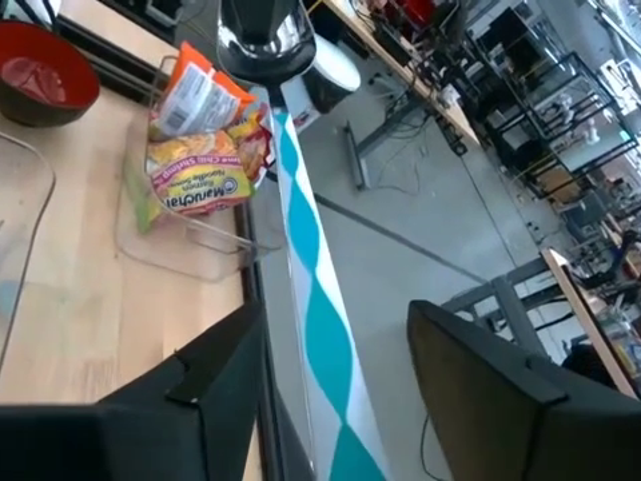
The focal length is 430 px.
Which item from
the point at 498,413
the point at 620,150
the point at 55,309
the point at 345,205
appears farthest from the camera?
the point at 620,150

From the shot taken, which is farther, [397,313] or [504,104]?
[504,104]

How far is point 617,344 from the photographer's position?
2.092 m

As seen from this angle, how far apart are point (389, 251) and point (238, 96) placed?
2345mm

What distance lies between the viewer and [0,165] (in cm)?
40.2

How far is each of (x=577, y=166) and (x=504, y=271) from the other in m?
1.888

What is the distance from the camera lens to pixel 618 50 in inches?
196.17

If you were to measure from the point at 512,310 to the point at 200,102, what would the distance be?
2.265 meters

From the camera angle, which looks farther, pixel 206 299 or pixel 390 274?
pixel 390 274

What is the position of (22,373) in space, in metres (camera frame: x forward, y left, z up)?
(0.330, 0.241, -0.107)

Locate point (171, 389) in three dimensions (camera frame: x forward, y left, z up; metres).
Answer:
(0.060, 0.021, -0.021)

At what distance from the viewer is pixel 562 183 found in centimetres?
521.1

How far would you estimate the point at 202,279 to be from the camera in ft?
1.686

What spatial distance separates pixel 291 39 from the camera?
183 millimetres

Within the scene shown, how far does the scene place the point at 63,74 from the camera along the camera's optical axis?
45.8cm

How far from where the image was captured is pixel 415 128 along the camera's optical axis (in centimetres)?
291.9

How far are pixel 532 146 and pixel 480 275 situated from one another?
2.433 meters

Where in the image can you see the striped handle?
(311,267)
